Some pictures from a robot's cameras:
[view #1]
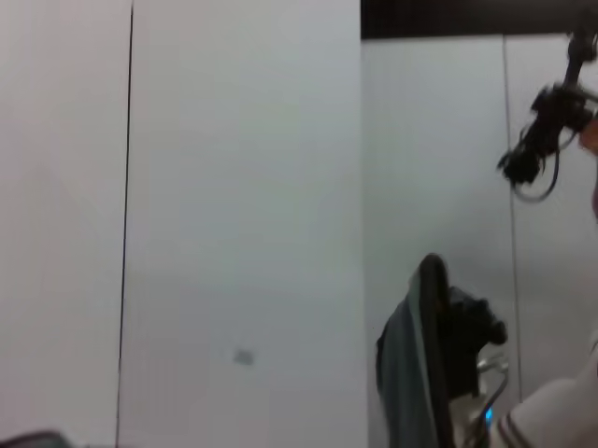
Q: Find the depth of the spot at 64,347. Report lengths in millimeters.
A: About 776mm.
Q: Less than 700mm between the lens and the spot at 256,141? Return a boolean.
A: false
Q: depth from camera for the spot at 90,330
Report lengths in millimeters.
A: About 823mm.
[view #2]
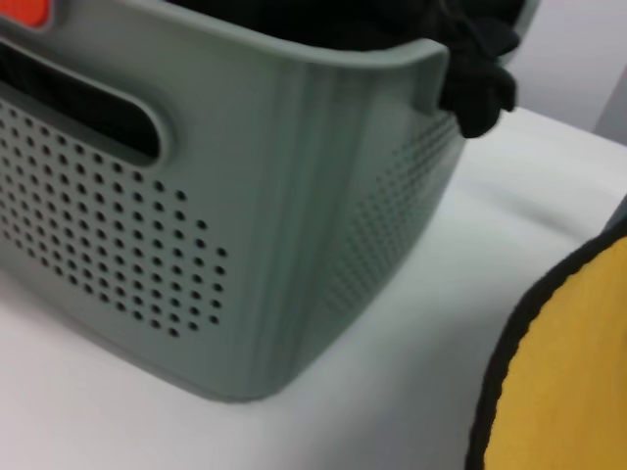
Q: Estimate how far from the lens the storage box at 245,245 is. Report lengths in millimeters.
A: Around 251mm.
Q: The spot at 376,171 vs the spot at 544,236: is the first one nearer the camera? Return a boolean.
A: true
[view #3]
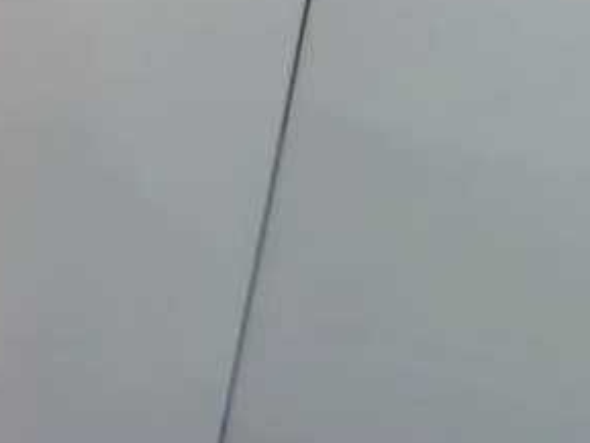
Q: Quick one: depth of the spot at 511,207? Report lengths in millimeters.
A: It's roughly 893mm from the lens.
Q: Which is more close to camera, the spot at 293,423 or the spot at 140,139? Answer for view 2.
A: The spot at 140,139 is closer to the camera.
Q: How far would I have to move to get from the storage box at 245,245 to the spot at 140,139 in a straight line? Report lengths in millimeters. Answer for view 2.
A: It's about 63mm.
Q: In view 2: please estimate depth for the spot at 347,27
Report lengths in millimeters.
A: Roughly 249mm from the viewpoint.
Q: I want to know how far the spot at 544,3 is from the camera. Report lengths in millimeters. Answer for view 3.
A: 924mm from the camera.
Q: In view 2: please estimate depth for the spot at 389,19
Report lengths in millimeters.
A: About 243mm from the camera.
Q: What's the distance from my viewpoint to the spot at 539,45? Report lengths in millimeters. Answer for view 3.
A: 917mm or so.
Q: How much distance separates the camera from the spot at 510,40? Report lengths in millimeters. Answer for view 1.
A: It's 1526mm away.
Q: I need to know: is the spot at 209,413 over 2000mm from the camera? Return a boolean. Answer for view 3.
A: false
